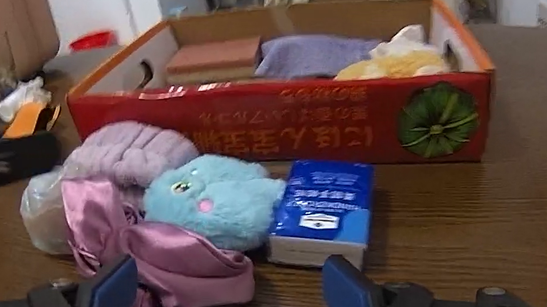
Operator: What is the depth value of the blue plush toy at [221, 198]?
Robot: around 9.9 in
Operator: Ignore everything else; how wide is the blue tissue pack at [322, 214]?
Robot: around 2.1 in
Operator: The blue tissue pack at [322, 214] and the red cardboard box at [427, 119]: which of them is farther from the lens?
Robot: the red cardboard box
